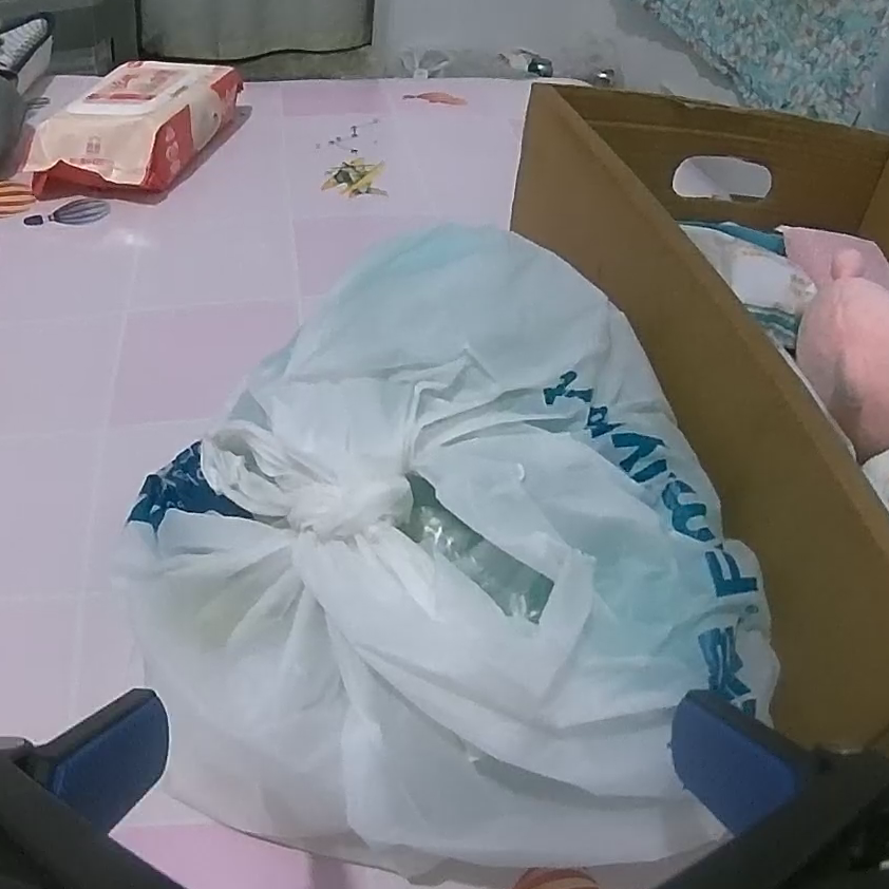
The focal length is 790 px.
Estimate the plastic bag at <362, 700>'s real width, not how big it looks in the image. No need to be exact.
19 centimetres
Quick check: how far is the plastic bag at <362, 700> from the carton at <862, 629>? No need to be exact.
14 centimetres
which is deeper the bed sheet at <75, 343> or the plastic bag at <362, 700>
The bed sheet
